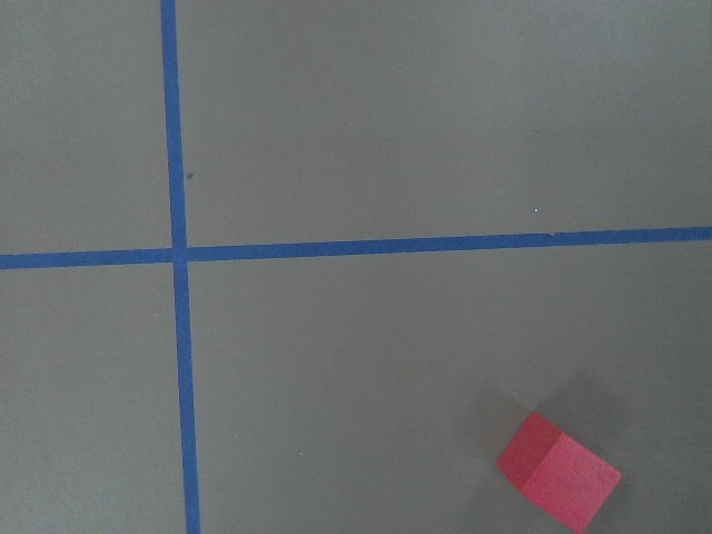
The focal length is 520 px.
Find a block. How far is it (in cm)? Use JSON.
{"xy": [552, 470], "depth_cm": 34.1}
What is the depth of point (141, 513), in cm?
37.7
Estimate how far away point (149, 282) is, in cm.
37.6
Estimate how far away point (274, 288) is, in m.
0.38
